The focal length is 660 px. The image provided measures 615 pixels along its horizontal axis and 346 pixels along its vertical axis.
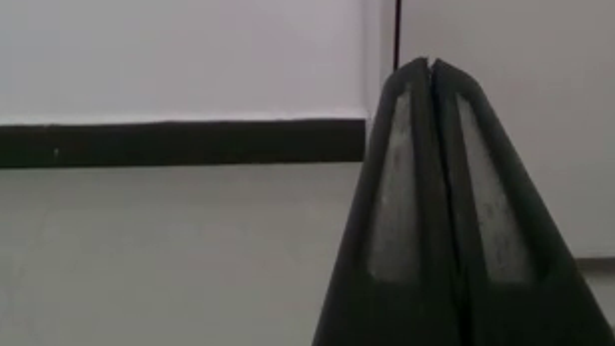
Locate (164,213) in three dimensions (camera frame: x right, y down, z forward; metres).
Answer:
(-0.153, 0.041, 0.736)

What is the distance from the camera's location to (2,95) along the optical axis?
72.2 centimetres

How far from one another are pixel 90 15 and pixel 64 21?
28 millimetres

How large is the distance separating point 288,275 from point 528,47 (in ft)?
1.223

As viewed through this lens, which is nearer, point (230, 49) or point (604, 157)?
point (604, 157)

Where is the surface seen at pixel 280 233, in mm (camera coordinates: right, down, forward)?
(-27, 63, 714)

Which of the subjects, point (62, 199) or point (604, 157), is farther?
point (62, 199)

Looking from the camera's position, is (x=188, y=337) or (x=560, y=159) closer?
(x=560, y=159)

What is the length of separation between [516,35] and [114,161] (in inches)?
20.40

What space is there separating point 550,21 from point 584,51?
0.117 feet

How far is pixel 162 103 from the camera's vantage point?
727 mm

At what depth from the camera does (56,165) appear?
77.2 centimetres

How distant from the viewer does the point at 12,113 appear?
737 mm

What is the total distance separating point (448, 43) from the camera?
394mm

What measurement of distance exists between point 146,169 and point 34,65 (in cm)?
16.5

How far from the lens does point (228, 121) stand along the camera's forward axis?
2.414 feet

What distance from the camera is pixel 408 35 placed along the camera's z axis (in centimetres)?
38.9

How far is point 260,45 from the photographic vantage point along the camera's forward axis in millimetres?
677

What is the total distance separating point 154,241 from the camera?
0.715m

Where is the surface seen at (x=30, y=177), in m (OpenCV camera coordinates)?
(-0.311, 0.002, 0.777)

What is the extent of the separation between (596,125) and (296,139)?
1.226 feet
